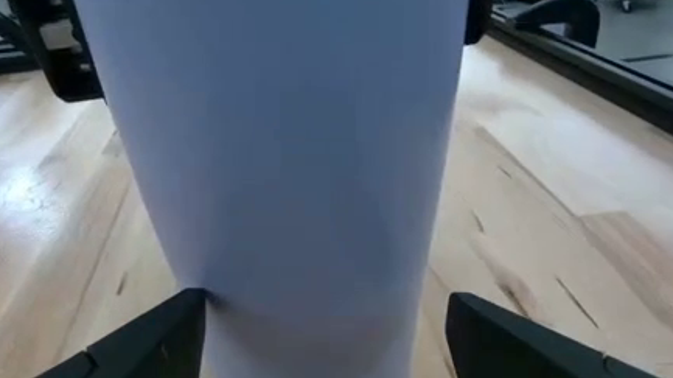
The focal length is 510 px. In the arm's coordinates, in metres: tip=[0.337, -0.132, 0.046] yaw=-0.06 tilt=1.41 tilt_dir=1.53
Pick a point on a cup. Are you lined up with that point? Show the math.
Cup: at (280, 176)
Going straight down, the gripper lands at: (331, 348)
Gap right in the image ≈ -0.007 m
Gap up in the image ≈ -0.009 m, ignoring height (the point only appears above the landing spot because of the viewpoint)
Image right, in the arm's axes = (cos(yaw), sin(yaw)) = (cos(-0.06), sin(-0.06)) = (0.998, -0.060)
Image up, in the arm's axes = (-sin(yaw), cos(yaw)) = (0.060, 0.998)
Move = gap right · image right + gap up · image up = -0.007 · (0.998, -0.060) + (-0.009) · (0.060, 0.998) = (-0.008, -0.009) m
Target = tip + move = (0.337, -0.132) + (-0.008, -0.009) = (0.329, -0.141) m
Length of the move = √((-0.008)² + (-0.009)²) = 0.012 m
Lined up (within 0.02 m)? 0.012 < 0.02, so yes
